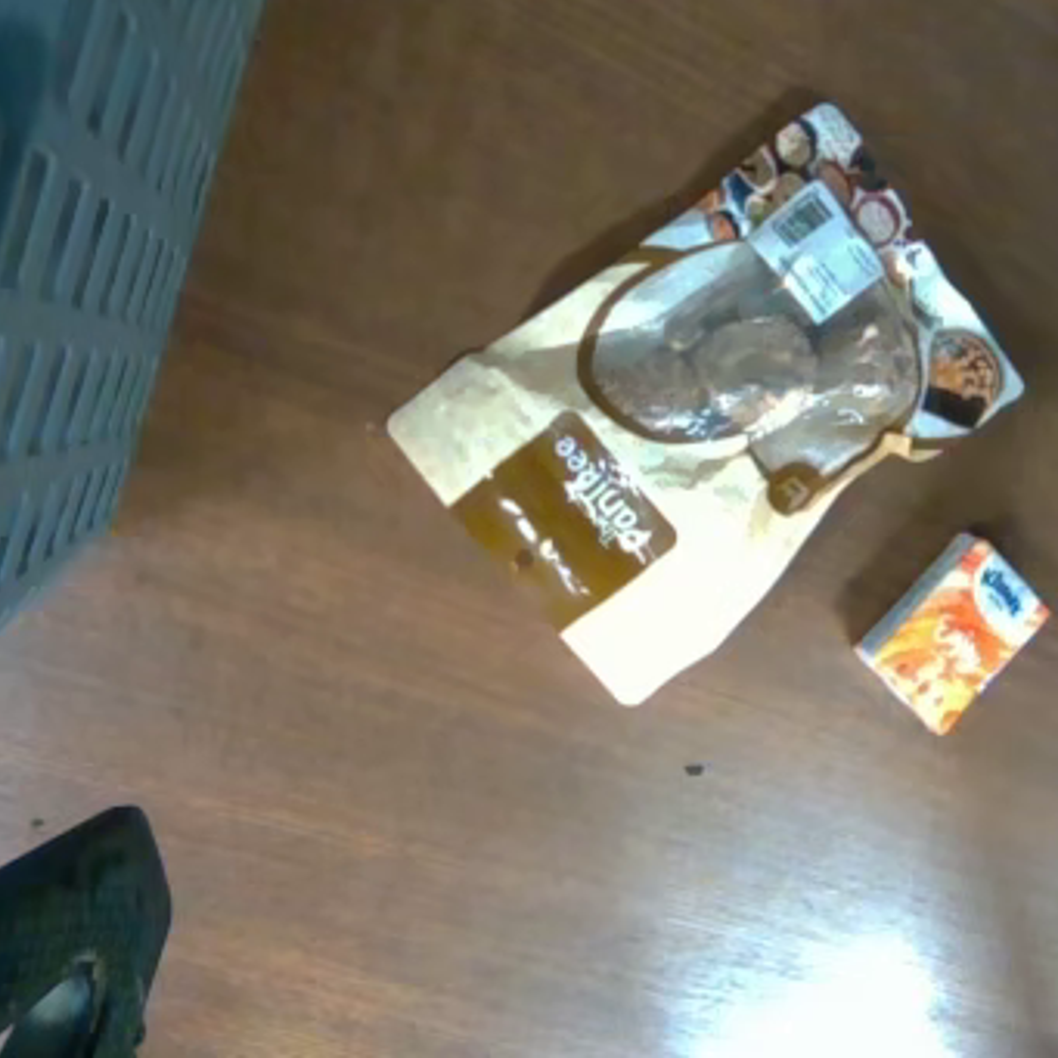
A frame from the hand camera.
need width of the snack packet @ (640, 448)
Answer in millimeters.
About 138 millimeters across.
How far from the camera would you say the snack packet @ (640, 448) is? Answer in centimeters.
Its depth is about 40.8 centimeters.
